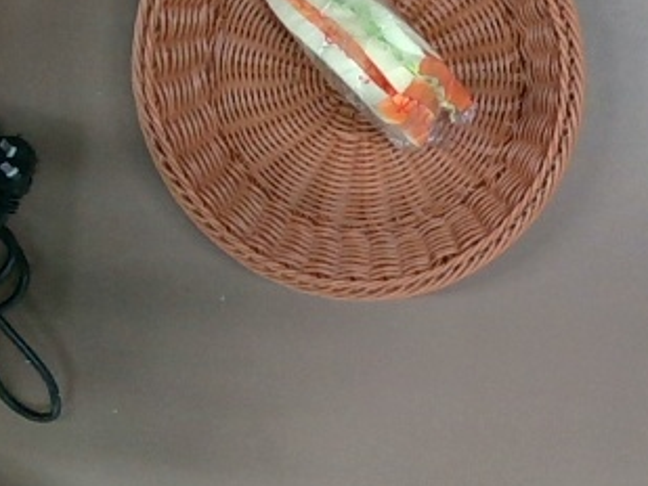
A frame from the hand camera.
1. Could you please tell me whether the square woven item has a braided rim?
The woven item is actually round rather than square, and it does have a braided rim.
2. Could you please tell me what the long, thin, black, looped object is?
It is a black electrical cable with a plug.
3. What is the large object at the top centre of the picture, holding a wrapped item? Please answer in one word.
Basket
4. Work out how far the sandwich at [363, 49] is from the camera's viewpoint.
about 470 mm
